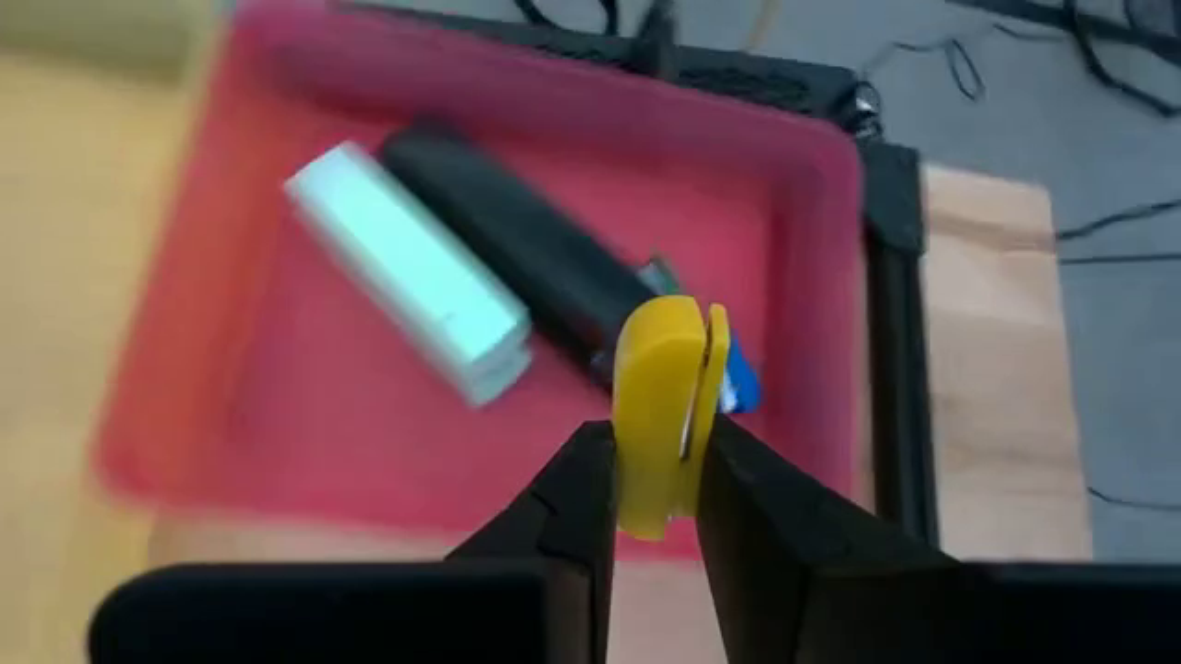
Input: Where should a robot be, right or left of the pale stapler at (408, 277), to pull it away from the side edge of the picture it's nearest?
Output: right
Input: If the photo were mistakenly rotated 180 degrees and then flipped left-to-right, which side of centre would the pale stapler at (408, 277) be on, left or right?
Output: left
